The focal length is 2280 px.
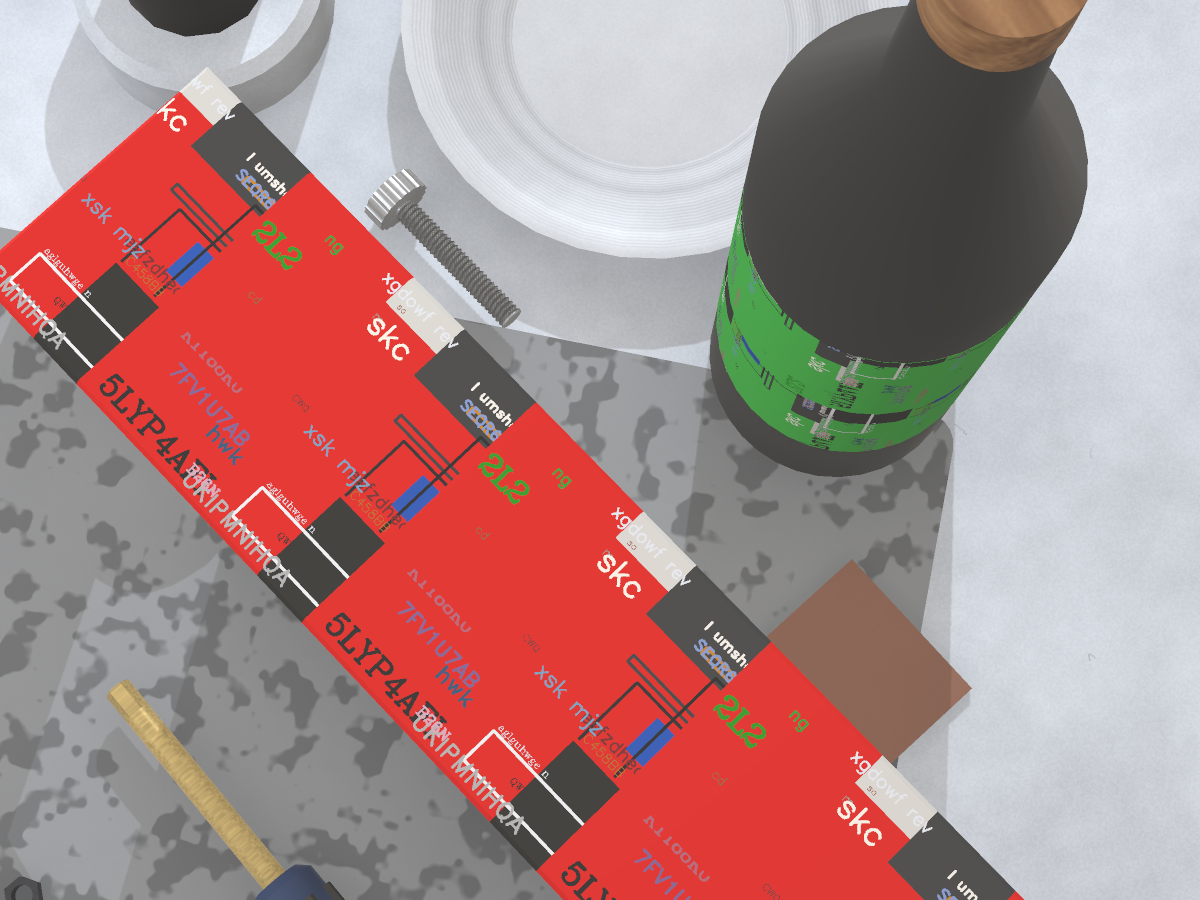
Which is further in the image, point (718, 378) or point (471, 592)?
point (718, 378)

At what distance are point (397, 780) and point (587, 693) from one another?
29.6 centimetres

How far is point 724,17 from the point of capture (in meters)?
0.715

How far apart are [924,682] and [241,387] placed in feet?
1.085

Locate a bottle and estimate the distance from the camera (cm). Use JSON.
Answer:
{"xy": [894, 225], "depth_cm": 48.3}

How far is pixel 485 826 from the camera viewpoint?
0.670 metres

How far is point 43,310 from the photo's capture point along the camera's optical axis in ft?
1.311

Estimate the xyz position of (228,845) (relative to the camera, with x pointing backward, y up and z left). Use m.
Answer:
(-0.655, -0.114, 0.107)

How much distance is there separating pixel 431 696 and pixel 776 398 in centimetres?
25.2

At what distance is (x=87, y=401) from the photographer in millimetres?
694

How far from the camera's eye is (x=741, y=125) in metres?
0.708

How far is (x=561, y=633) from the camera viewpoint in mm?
389

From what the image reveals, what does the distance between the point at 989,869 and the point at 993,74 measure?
14.5 centimetres

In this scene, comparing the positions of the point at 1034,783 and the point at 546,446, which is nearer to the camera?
the point at 546,446

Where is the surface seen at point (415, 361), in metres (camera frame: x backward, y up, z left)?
(-0.398, 0.015, 0.032)

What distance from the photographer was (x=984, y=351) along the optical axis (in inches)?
22.27

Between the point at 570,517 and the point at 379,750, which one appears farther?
the point at 379,750

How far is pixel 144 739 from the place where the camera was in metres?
0.660
